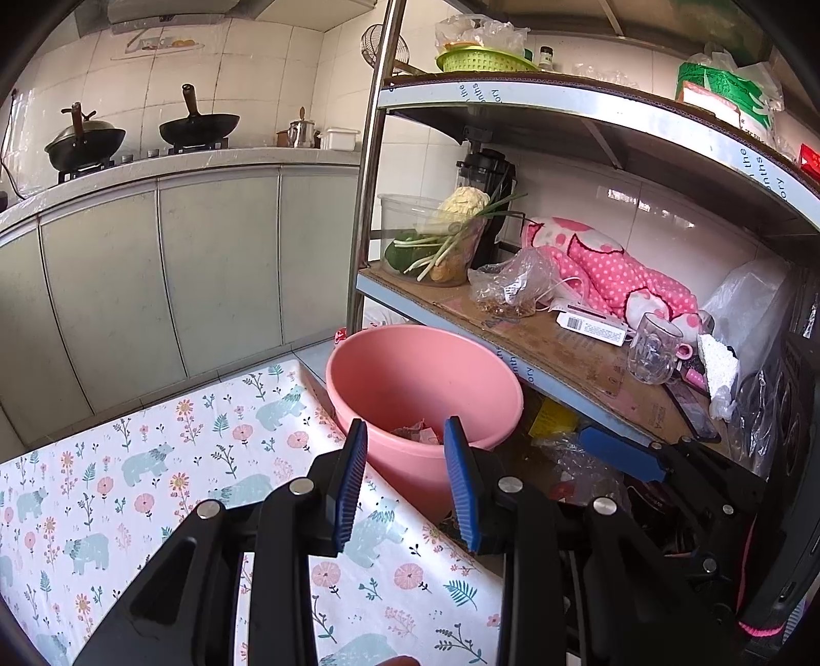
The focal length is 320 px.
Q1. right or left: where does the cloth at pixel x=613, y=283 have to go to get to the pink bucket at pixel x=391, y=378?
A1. left

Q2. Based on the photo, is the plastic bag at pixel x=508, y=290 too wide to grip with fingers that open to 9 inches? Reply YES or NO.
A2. NO

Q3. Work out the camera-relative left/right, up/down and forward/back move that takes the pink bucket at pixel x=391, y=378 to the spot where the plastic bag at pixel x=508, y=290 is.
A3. right 7.1 inches / up 5.3 inches / forward 0.3 inches

